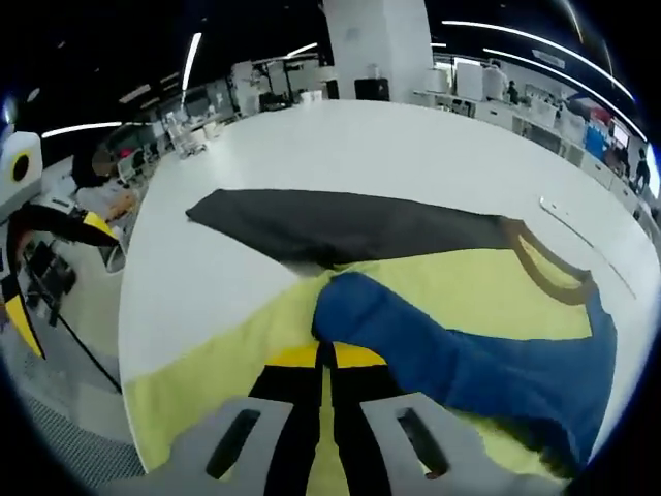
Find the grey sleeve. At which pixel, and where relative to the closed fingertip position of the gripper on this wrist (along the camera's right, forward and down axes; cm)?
(341, 227), offset (0.5, 9.7, -7.7)

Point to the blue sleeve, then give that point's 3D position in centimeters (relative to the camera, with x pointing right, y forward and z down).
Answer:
(465, 357), at (9.1, 10.8, 7.0)

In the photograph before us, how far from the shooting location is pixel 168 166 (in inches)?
27.68

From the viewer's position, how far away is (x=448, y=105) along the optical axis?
2064mm

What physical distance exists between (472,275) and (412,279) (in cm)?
5.6

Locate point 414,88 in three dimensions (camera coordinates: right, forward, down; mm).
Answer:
(1073, 1956, -1940)

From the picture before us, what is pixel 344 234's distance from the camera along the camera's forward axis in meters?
0.217

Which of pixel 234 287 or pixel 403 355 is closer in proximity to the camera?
pixel 403 355

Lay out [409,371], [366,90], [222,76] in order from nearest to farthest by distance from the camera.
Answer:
1. [409,371]
2. [366,90]
3. [222,76]

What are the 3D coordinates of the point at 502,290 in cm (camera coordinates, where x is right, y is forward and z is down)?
(14.9, 13.8, 3.6)

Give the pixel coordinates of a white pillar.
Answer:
(377,47)

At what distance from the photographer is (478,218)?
0.201m

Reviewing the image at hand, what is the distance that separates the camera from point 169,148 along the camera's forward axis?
419.7 centimetres

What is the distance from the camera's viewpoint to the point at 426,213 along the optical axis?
22.2 centimetres

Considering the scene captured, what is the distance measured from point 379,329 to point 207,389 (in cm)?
13.4

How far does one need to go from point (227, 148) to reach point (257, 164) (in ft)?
1.031

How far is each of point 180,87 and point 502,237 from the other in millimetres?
6596

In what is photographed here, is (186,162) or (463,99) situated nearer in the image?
(186,162)

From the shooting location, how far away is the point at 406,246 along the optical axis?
192 millimetres

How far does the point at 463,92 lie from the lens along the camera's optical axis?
1.414 m
